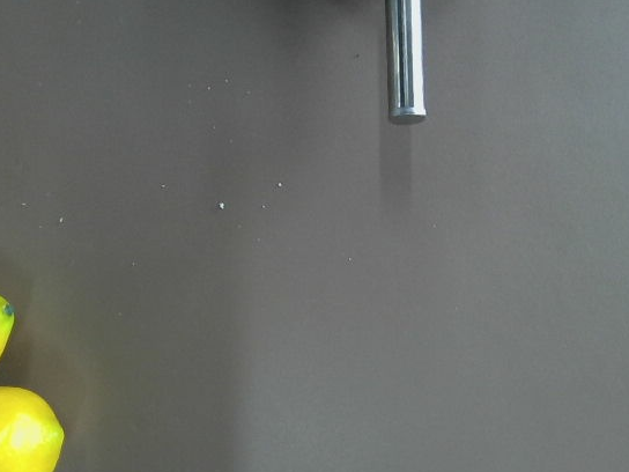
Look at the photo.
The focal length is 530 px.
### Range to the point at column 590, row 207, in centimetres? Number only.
32.1

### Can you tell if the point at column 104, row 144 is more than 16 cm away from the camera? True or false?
True

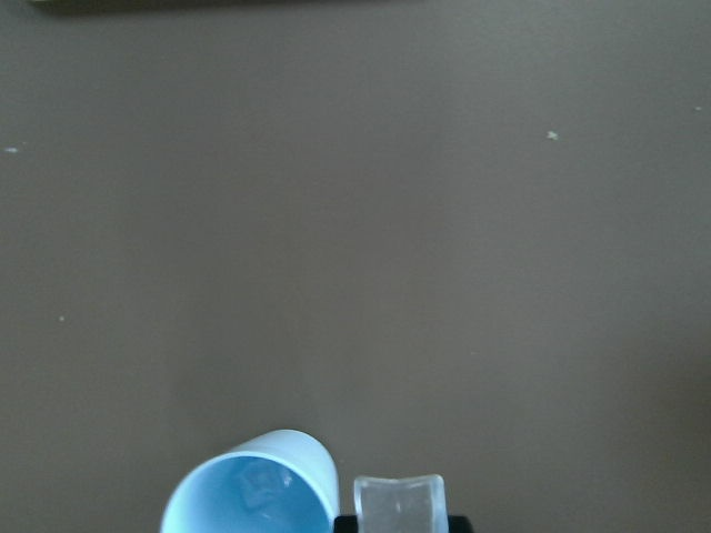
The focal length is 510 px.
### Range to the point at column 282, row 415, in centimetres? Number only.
30.1

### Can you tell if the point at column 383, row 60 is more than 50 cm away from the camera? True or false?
False

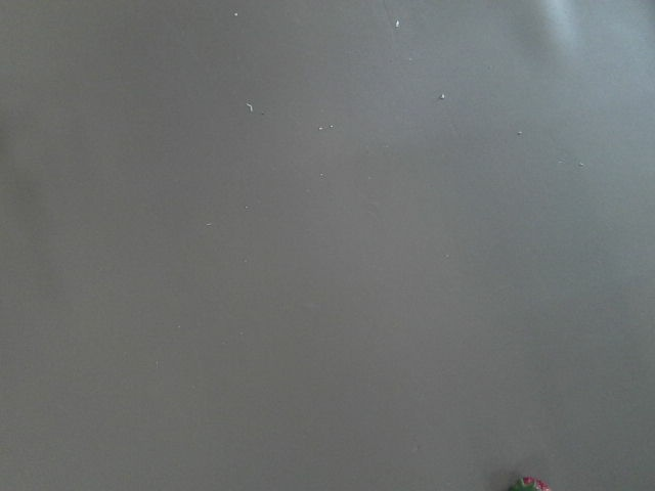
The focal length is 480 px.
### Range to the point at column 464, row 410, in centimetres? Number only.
37.8

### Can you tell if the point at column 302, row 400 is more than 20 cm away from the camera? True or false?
True

